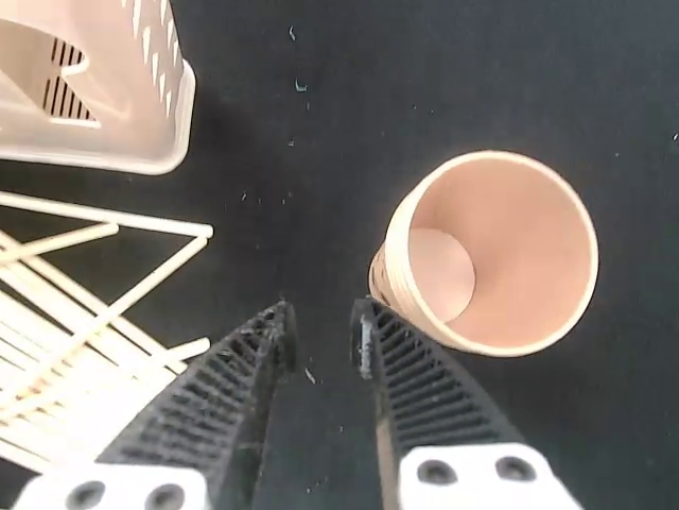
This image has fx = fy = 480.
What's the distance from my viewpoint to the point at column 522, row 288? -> 21.6 cm
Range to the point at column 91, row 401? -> 24.3 cm
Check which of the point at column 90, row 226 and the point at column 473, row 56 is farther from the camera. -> the point at column 473, row 56
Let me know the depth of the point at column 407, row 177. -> 28.5 cm
